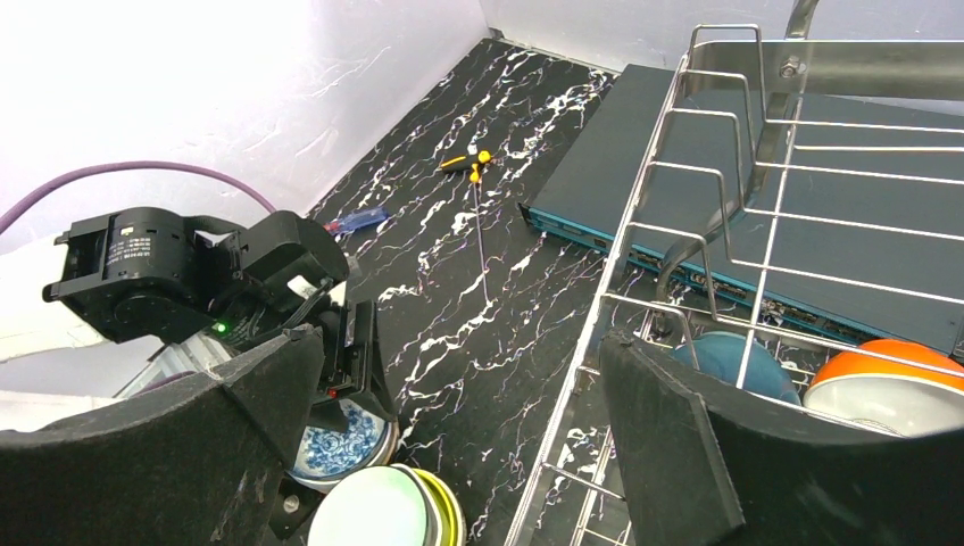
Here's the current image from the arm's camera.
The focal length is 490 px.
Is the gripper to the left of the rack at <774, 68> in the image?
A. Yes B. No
A.
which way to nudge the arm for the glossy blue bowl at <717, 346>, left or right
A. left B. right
B.
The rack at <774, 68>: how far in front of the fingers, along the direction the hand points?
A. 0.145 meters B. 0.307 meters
A.
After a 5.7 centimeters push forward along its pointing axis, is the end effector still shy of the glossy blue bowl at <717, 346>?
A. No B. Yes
B.
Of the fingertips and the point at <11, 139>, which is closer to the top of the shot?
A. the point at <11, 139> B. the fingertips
A.
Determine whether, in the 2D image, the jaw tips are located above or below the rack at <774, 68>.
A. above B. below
B.
